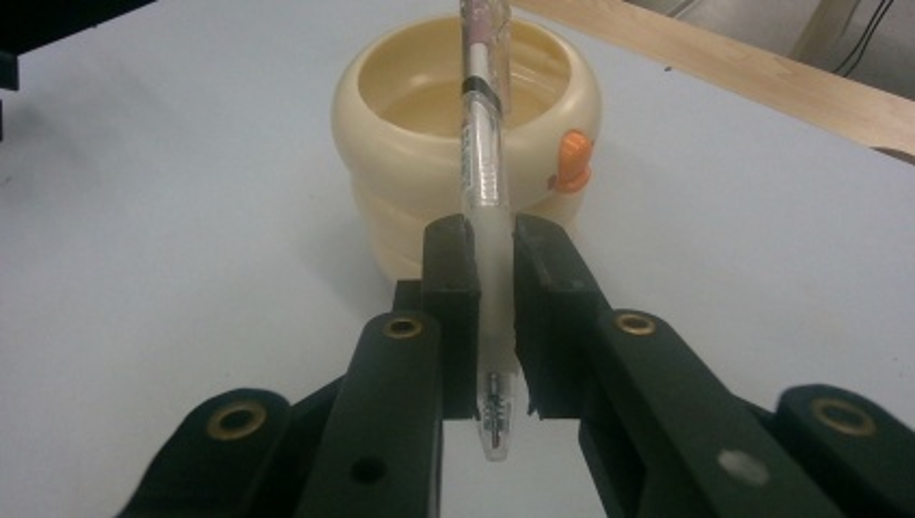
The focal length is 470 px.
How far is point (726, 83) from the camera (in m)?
0.356
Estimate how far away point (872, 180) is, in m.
0.266
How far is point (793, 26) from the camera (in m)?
1.457
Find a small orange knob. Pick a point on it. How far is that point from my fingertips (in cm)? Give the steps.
Where the fingertips would meet: at (493, 286), depth ≈ 11.2 cm
Small orange knob: at (575, 160), depth ≈ 15.8 cm
Ahead = object depth - fingertip depth = 15.8 - 11.2 = 4.6 cm
Right of the fingertips ≈ 3.1 cm
Down from the fingertips ≈ -4.0 cm
Total distance = √(ahead² + right² + down²) = √(4.6² + 3.1² + (-4.0)²) = 6.8 cm
